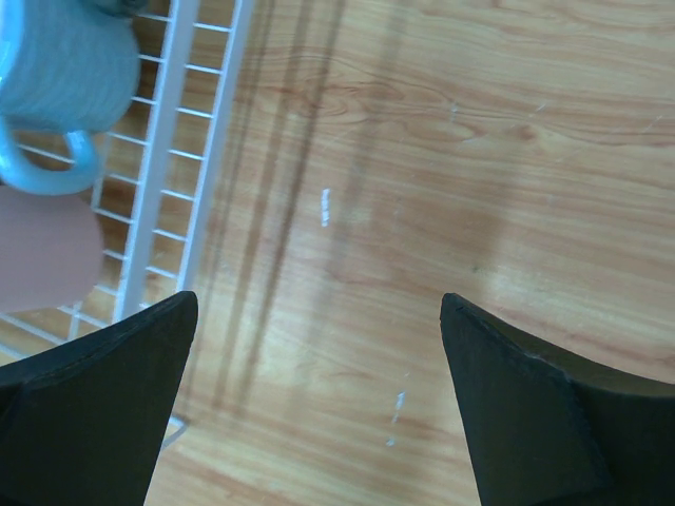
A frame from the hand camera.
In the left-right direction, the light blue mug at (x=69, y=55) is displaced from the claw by 13 centimetres to the left.
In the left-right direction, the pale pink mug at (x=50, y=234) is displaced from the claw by 17 centimetres to the left.
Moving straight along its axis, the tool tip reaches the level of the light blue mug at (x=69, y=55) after 13 centimetres.
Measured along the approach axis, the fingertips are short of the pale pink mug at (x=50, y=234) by 9 centimetres.
